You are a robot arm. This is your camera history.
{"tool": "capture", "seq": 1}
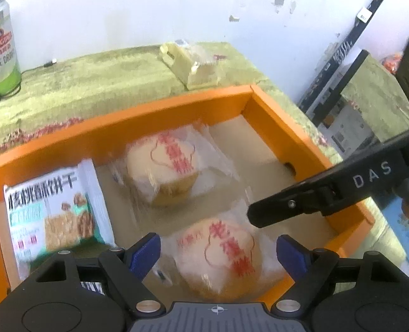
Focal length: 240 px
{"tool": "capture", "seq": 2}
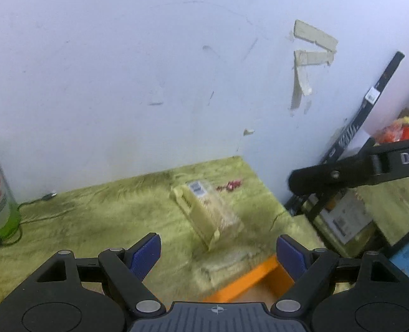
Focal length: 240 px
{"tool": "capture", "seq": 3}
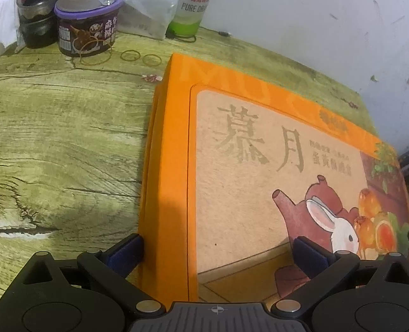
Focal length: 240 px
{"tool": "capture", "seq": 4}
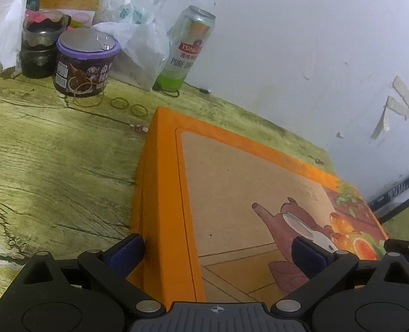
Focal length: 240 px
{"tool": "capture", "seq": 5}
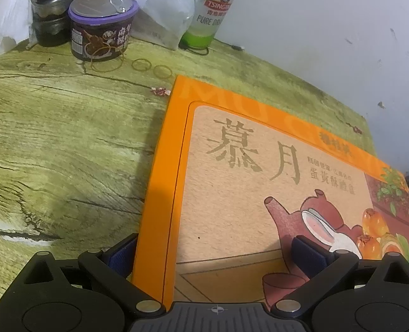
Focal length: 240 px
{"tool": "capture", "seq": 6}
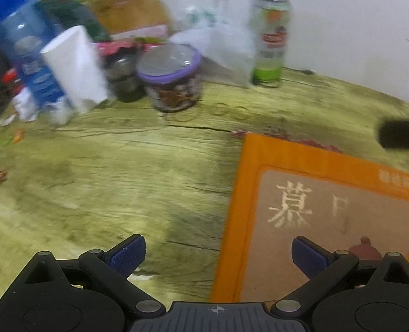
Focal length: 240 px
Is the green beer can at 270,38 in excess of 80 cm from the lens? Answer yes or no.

No.

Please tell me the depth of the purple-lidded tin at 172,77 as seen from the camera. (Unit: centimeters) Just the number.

31.4

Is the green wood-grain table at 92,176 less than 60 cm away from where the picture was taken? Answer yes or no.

Yes.

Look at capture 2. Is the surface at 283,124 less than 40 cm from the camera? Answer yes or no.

No.

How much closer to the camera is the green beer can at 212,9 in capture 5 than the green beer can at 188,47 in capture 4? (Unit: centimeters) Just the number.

5.6

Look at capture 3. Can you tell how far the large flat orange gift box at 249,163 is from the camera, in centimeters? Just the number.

16.6

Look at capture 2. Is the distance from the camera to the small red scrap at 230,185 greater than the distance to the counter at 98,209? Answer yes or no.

Yes.

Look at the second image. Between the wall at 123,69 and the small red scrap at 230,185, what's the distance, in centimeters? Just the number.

28.5

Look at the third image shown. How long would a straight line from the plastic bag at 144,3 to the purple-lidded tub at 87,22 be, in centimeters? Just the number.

9.0

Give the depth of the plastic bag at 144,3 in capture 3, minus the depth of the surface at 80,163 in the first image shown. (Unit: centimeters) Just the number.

6.6

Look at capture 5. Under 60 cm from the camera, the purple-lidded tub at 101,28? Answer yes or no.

Yes.

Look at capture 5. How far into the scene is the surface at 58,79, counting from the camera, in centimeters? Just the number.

26.4

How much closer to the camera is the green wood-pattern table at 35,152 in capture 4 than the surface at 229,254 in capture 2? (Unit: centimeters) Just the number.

11.0

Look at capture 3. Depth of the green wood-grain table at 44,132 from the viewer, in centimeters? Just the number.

21.9

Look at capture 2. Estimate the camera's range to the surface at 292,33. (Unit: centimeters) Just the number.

34.4

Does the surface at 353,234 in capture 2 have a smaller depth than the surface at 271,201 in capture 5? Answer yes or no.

No.

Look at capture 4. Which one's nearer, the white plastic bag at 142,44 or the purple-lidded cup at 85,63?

purple-lidded cup

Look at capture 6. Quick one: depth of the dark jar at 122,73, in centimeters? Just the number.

34.9

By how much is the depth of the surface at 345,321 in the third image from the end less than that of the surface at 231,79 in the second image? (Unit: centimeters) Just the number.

31.9

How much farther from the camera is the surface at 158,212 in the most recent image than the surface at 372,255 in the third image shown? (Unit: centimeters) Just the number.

11.9

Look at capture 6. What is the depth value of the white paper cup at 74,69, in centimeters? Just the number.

32.9

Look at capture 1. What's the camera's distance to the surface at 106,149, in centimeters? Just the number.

23.1

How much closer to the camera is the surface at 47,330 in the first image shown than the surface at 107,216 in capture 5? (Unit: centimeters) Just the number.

17.7

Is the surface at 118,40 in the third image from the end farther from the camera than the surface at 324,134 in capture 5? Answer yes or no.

Yes.

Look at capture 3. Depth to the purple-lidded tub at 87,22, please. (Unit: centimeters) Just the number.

24.0

